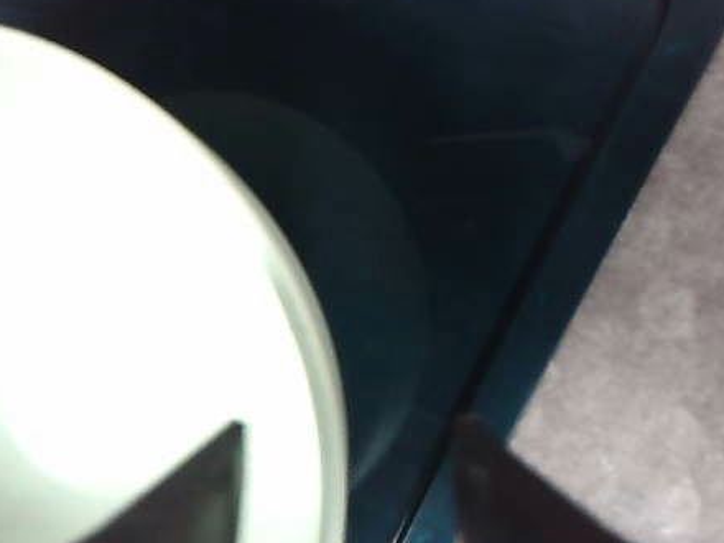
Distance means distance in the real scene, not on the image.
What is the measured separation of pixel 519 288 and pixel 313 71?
0.197 ft

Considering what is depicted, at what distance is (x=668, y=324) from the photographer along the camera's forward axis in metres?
0.148

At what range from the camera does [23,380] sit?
15.9 cm

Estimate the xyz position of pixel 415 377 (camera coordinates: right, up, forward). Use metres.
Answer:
(0.011, -0.022, 0.154)

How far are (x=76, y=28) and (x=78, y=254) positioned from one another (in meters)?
0.049

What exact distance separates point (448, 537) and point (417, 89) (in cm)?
9.2

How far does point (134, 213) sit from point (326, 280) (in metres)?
0.041

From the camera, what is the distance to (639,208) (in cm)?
14.6

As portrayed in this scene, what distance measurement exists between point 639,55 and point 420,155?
0.044m

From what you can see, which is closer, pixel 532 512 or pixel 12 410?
pixel 532 512

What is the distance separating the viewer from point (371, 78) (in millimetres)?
148

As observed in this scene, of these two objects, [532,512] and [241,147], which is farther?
[241,147]

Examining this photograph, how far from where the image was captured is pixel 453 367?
152 mm

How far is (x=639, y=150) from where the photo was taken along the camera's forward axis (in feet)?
0.455

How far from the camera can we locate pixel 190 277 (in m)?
0.142

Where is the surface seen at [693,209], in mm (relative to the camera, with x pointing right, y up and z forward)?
(63, 12, 144)

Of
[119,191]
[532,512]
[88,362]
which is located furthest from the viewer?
[88,362]

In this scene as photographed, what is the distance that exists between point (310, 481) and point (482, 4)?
9.4 centimetres

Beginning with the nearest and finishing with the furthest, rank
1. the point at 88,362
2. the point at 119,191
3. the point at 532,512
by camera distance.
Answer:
the point at 532,512 → the point at 119,191 → the point at 88,362

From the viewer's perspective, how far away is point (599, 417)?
15.2cm

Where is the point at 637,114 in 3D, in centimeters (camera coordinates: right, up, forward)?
(5.0, 2.9, 13.7)

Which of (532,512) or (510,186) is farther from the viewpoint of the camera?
(510,186)

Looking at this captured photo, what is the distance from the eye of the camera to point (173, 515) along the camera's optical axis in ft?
0.298
